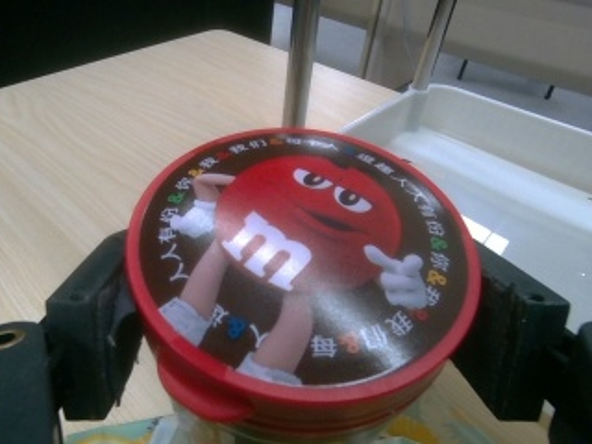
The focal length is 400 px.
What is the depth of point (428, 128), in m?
0.350
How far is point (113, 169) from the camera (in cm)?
34.7
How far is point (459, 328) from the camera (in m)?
0.066
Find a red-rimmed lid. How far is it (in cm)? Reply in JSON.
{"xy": [304, 267], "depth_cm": 7.2}
